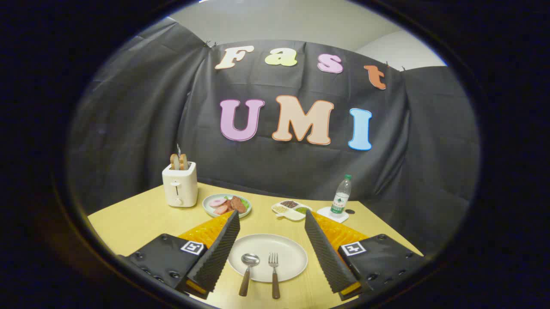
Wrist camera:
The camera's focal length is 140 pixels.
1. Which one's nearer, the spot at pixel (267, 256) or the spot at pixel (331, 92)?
The spot at pixel (267, 256).
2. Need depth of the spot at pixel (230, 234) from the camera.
10.3 centimetres.
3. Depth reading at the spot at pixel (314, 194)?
91.4 centimetres.
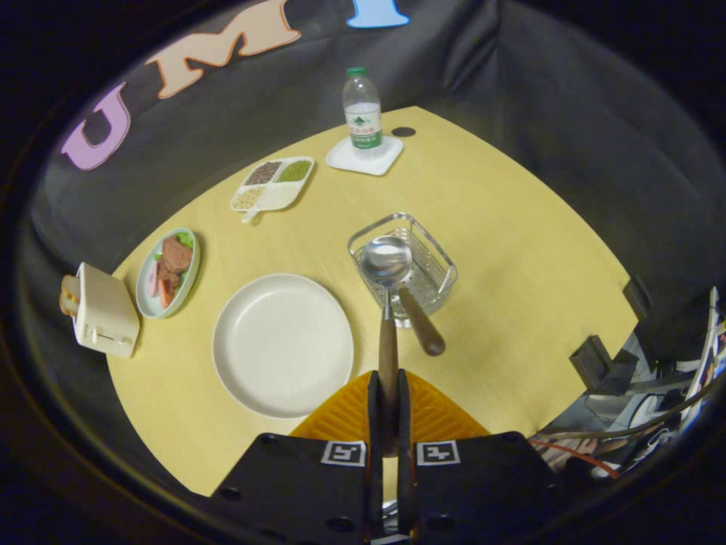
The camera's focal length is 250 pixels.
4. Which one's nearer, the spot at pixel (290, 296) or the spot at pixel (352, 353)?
The spot at pixel (352, 353).
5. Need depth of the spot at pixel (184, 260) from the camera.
37.3 centimetres.
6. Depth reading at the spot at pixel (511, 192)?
37.6 centimetres.
